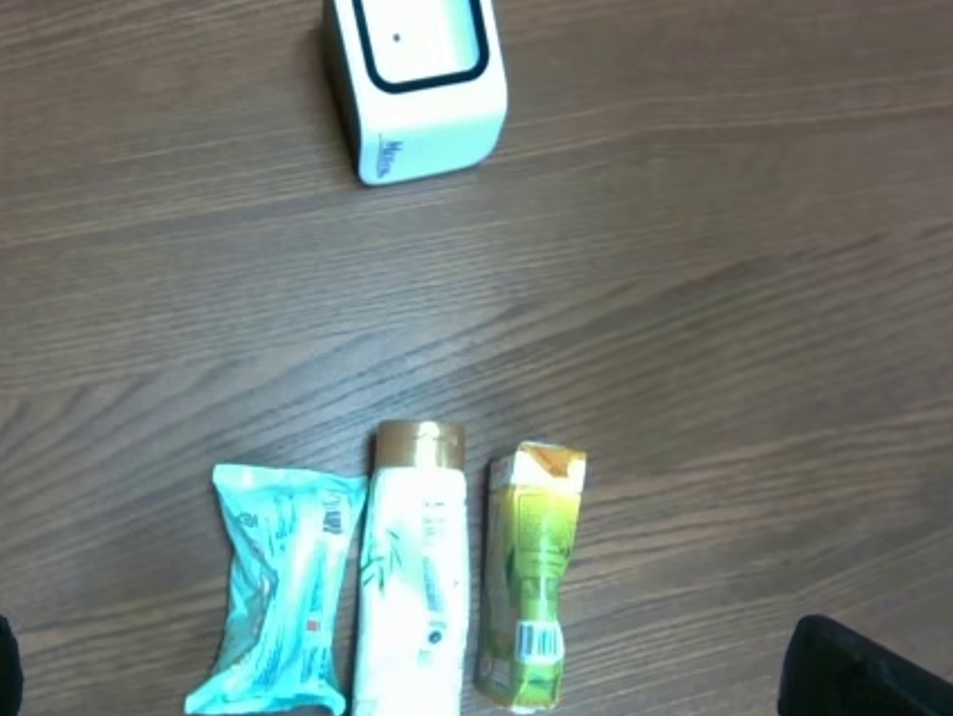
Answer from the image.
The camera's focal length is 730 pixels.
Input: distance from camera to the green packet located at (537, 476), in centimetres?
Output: That's 37.8 centimetres.
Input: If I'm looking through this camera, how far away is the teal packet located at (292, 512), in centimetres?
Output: Roughly 38.3 centimetres from the viewpoint.
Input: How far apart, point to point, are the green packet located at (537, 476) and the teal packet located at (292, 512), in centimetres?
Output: I'd say 12.9 centimetres.
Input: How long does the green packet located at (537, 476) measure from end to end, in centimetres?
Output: 13.1 centimetres.
